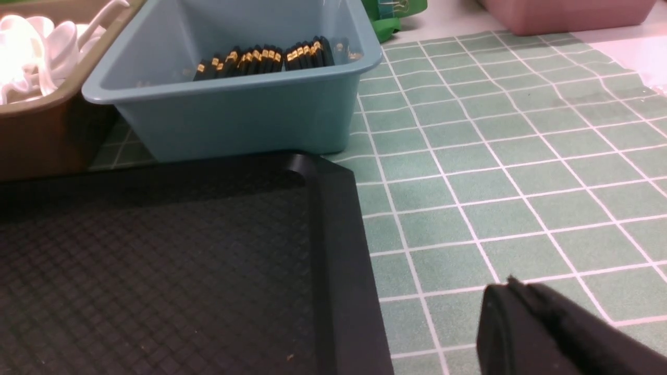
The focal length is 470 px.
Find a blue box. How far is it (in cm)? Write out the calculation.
Location: (274, 111)
Opposite edges: (86, 80), (359, 80)
Size in the image = 359 − 86 = 273 px
Actual size ≈ 20.9 cm
Distance = focal length × actual size / size in the image = 470 × 20.9 / 273 = 36.0 cm
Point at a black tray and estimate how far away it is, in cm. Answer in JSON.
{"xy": [186, 266], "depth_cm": 31.6}
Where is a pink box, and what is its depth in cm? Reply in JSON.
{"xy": [533, 17], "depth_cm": 52.5}
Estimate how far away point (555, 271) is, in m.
0.283
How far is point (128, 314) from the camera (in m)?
0.289
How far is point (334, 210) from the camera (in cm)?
31.2
